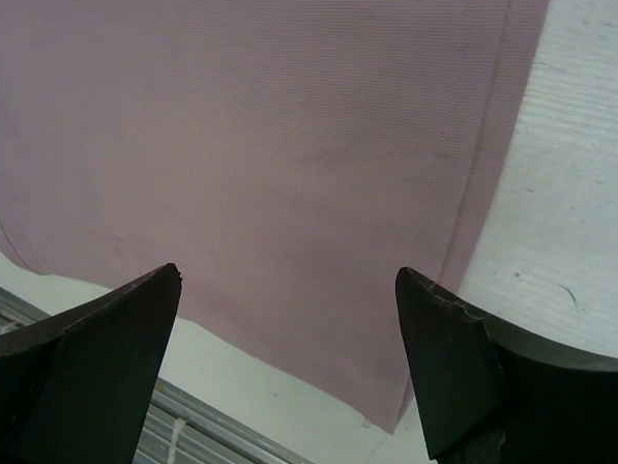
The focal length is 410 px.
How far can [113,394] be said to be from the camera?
9.9 centimetres

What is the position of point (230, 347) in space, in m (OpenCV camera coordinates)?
(-0.058, 0.085, 0.298)

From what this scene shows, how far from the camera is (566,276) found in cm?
20.7

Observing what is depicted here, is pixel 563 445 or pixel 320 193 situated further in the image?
pixel 320 193

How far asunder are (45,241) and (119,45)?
0.184 metres

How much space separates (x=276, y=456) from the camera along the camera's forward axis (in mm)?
307

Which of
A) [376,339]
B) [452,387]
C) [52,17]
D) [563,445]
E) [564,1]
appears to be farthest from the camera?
[52,17]

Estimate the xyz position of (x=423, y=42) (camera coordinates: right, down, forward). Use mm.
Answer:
(58, -96, 205)

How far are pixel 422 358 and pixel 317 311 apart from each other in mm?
149

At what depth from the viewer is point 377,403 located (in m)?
0.264

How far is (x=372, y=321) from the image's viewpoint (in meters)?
0.252

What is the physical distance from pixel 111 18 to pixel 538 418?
319 mm

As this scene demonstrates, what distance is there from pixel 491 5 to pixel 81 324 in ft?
0.702

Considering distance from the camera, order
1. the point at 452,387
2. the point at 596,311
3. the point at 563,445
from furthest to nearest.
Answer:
the point at 596,311, the point at 452,387, the point at 563,445

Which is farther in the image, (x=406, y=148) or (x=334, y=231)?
(x=334, y=231)

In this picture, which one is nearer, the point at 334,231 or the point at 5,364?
the point at 5,364

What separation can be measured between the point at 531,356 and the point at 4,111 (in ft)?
1.331

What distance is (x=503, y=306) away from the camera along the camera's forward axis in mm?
221

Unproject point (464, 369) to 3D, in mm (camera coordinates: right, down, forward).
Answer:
(34, 30, 88)

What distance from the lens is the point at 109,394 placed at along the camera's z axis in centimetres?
9.6

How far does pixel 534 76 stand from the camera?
192mm

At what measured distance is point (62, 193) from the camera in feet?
1.065

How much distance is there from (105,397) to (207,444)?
279 mm
